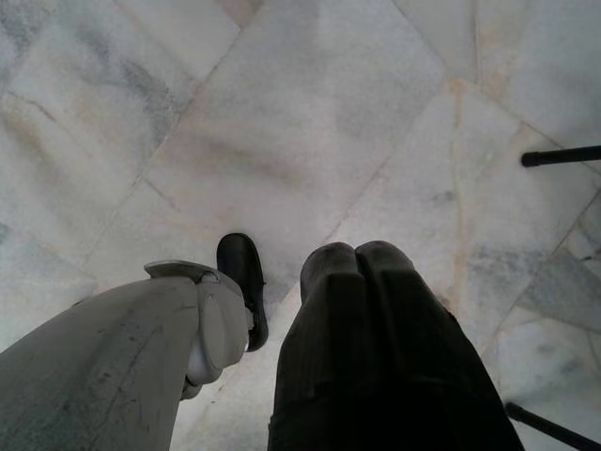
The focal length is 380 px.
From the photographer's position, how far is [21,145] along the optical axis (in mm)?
652

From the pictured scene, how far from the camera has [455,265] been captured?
673mm

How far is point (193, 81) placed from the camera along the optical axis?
0.644m

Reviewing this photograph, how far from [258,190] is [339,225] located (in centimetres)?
15.2

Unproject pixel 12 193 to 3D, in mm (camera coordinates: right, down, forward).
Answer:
(-505, -44, 655)

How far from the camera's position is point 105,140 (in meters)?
0.649

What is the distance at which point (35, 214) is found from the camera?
655 millimetres

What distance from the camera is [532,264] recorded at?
0.676m

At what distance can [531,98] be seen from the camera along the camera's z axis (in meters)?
0.661

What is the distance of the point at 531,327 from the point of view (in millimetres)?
683

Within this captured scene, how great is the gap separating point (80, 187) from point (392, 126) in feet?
1.804

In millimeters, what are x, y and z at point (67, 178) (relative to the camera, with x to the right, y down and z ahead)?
(-407, -68, 652)

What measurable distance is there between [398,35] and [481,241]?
388 mm

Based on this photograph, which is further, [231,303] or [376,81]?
[376,81]

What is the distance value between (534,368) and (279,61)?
2.345 ft

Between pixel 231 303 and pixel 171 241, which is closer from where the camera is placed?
pixel 231 303

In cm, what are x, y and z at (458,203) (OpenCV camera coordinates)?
(27.5, -2.7, 66.6)

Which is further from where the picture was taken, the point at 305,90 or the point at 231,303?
the point at 305,90

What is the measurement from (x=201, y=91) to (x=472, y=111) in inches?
18.50

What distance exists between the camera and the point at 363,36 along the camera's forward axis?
0.648 metres

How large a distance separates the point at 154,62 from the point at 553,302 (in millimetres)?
822
